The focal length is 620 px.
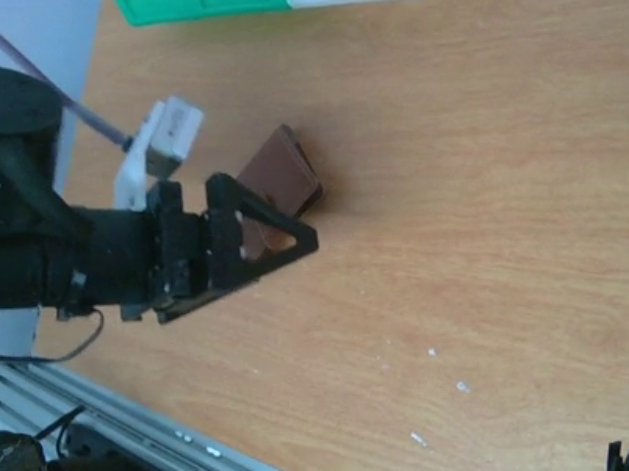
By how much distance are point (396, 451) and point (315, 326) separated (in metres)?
0.11

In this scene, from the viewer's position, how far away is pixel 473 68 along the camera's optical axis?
40.3 cm

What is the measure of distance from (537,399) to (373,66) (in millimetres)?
261

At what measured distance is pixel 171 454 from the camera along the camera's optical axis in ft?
1.77

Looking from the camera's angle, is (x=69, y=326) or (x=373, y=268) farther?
(x=69, y=326)

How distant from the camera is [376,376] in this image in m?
0.41

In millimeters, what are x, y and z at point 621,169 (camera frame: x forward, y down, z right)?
(330, -35, 166)

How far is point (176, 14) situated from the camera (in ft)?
1.93

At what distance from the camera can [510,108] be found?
1.247 ft

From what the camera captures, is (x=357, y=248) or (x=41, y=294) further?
(x=357, y=248)

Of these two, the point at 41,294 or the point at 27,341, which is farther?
the point at 27,341

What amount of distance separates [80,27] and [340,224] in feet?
1.83

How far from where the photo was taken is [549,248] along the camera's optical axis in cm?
34.8

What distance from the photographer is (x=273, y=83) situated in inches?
20.88

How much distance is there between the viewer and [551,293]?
344 millimetres

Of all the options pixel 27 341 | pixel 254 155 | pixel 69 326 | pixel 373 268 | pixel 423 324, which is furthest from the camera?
pixel 27 341

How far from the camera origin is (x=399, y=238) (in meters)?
0.42

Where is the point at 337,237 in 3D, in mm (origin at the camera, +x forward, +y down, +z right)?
(453, 2, 17)

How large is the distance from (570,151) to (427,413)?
0.589 feet

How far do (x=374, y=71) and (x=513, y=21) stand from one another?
107 millimetres

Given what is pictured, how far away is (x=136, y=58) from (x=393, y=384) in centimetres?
47.8

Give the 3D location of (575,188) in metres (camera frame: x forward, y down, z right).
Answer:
(0.345, -0.026, 0.147)

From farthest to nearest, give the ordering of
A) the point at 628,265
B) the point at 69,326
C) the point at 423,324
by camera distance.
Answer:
the point at 69,326 > the point at 423,324 > the point at 628,265
